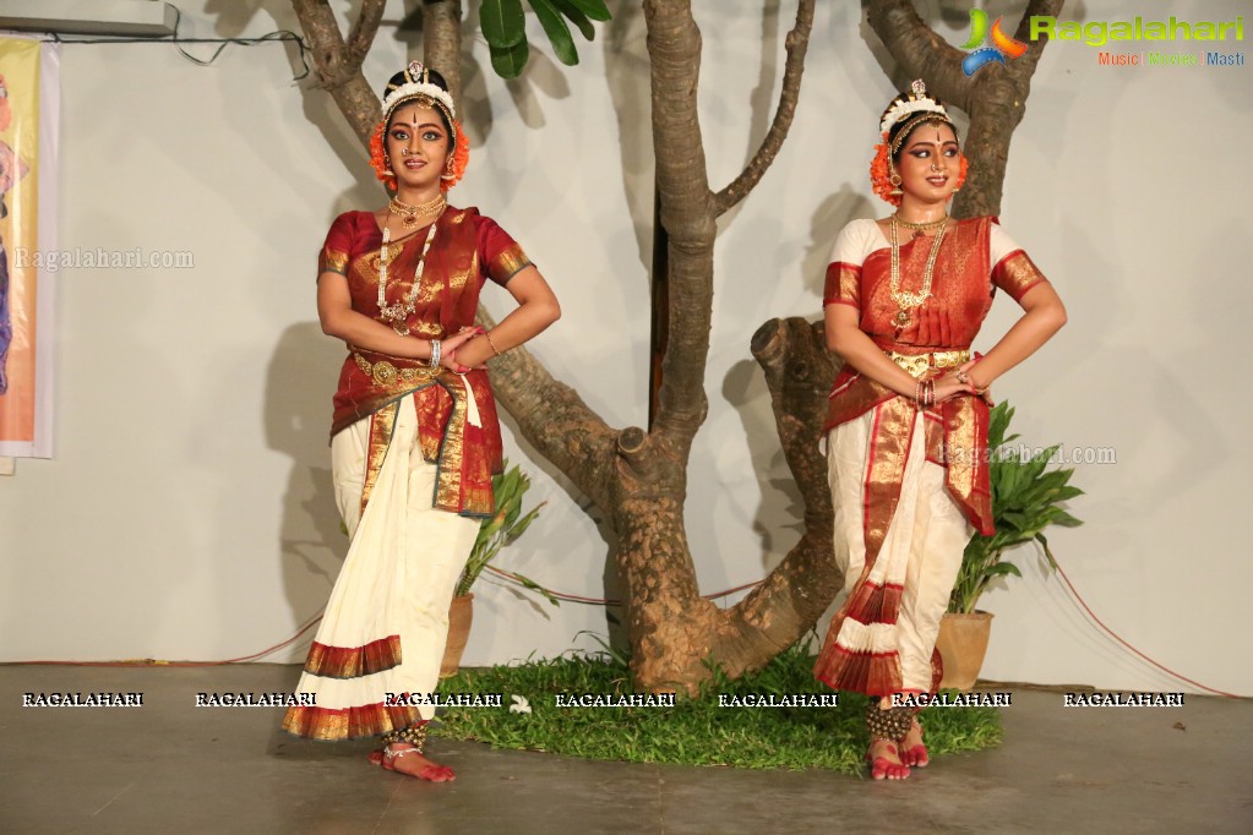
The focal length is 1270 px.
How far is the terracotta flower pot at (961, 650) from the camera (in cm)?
425.4
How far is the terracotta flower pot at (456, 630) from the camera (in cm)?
432.0
